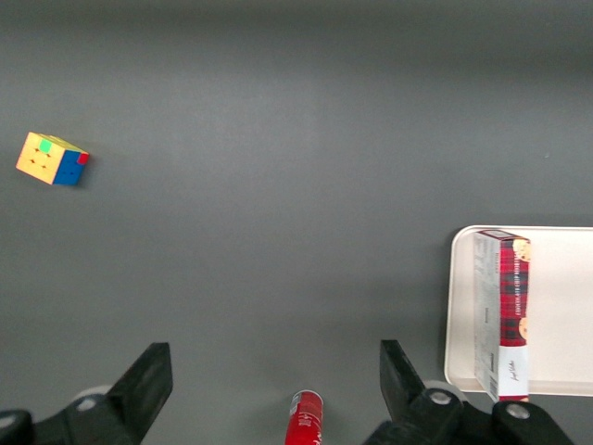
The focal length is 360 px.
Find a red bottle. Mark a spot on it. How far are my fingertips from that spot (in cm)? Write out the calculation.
Where the fingertips would meet: at (272, 342), depth ≈ 16.3 cm
Red bottle: at (306, 419), depth ≈ 51.7 cm
Forward = object depth − fingertip depth = 51.7 − 16.3 = 35.4 cm
Right of the fingertips ≈ 2.2 cm
Down from the fingertips ≈ 22.5 cm
Distance = √(forward² + right² + down²) = √(35.4² + 2.2² + 22.5²) = 42.0 cm
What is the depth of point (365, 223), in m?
0.550
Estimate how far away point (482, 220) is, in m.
0.542
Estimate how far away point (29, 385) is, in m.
0.604
